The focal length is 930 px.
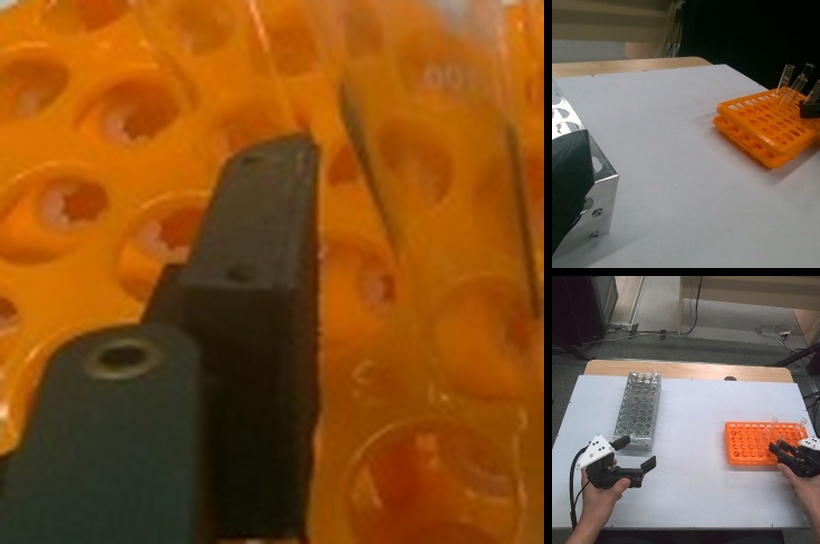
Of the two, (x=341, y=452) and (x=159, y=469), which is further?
(x=341, y=452)

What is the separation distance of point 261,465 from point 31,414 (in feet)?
0.066

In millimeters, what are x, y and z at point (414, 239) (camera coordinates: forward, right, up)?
(92, 14, 3)

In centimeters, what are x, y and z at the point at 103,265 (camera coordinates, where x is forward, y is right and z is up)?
(12.9, -2.2, 0.1)

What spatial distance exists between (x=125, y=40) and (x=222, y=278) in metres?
0.092

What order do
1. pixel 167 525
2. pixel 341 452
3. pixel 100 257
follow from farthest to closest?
pixel 100 257, pixel 341 452, pixel 167 525

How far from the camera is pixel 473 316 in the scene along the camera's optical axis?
9.5 cm

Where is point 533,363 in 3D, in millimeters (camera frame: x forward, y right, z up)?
(96, 28, -10)

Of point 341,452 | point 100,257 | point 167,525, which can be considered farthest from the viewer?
point 100,257

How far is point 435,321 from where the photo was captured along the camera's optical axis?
97 mm

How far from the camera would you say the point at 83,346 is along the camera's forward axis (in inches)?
2.99

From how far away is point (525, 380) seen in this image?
9.6cm

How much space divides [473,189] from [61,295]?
0.063 m

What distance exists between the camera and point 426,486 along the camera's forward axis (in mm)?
108

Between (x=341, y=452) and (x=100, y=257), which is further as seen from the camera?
(x=100, y=257)

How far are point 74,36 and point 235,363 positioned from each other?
0.339 feet

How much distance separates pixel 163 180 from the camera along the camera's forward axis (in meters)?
0.136

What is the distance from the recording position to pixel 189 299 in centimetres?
7.6

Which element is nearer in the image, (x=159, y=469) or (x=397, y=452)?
(x=159, y=469)

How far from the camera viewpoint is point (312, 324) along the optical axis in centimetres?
8.6

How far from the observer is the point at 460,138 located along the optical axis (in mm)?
83

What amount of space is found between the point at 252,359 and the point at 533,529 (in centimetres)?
4.0

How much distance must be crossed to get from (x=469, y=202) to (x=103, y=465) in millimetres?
43
